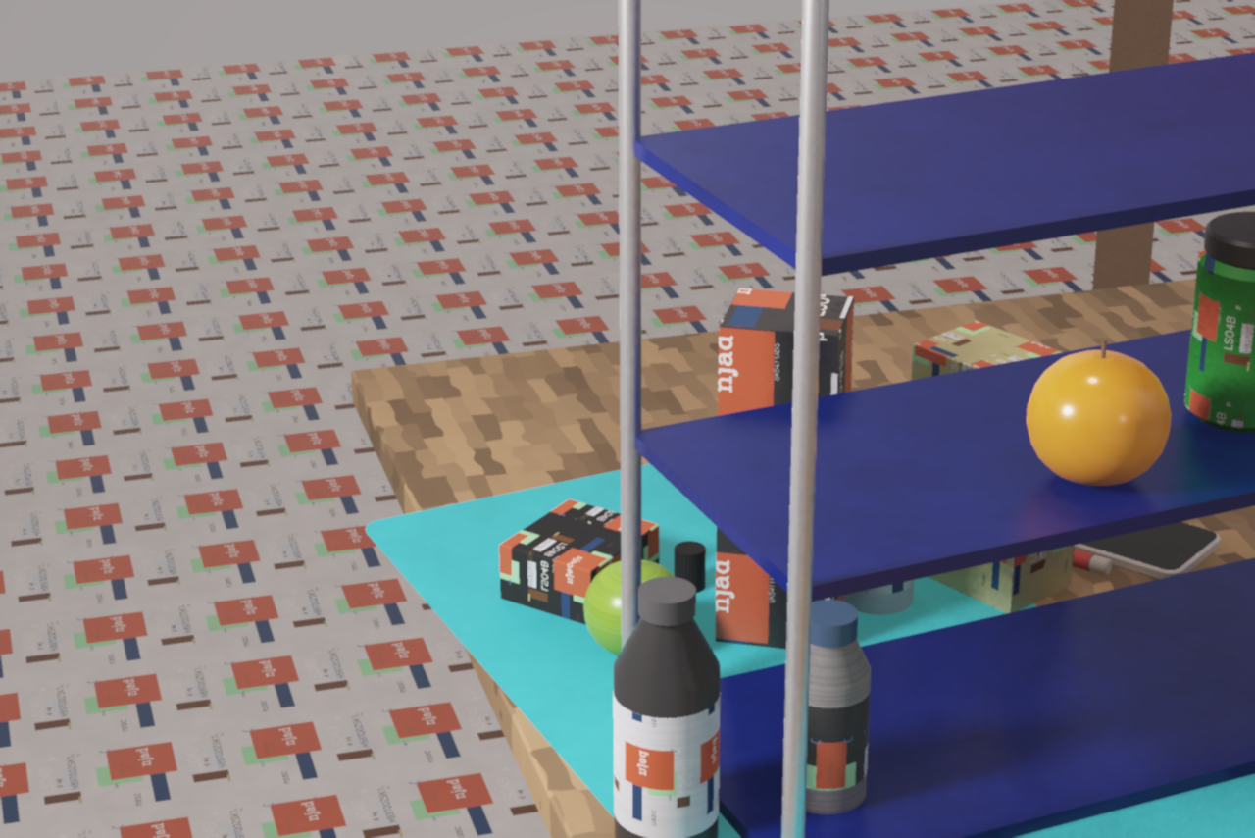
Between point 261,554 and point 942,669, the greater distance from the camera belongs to point 261,554.
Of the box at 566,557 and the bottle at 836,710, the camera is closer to the bottle.
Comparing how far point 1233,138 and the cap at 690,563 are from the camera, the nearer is point 1233,138.
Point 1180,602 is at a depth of 1.60 metres.
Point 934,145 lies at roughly 1.34 metres from the camera.
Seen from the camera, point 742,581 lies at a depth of 1.55 metres.
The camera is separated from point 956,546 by 1.29 metres.
